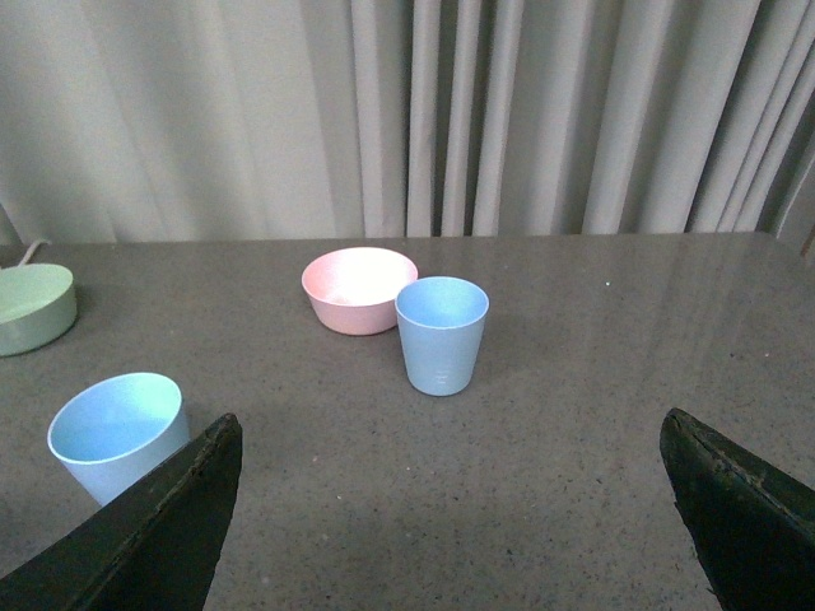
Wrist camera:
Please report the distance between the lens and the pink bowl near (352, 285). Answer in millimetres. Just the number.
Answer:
577
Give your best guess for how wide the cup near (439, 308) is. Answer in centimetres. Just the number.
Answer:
6.7
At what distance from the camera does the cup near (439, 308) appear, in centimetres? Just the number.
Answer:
45.5
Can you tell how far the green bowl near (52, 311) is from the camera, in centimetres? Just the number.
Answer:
50.3
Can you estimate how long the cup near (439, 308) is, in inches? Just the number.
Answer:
4.0
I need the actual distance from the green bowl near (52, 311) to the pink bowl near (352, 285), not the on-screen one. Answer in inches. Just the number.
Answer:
11.9
